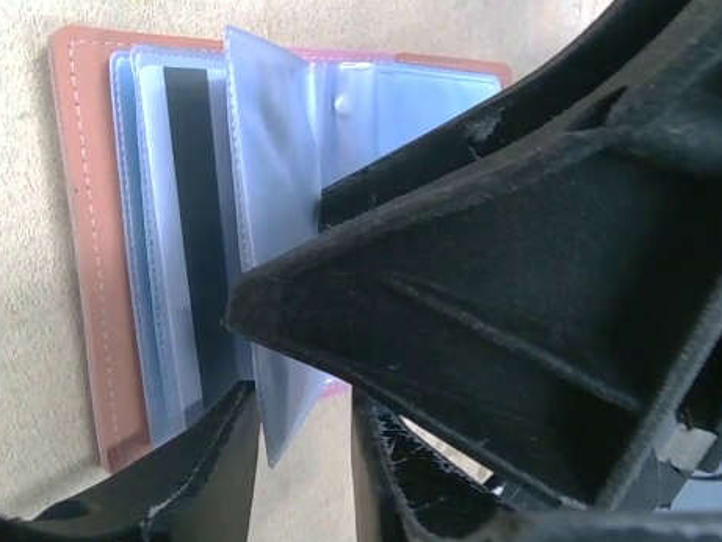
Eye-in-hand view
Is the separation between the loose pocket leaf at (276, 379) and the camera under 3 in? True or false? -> false
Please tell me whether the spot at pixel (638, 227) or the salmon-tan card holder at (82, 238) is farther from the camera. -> the salmon-tan card holder at (82, 238)
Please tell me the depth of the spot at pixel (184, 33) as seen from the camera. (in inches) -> ~5.8 in
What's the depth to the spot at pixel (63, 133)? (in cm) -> ~13.1 cm
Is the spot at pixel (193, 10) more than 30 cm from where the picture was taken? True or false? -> false
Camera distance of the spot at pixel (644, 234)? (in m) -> ~0.090 m
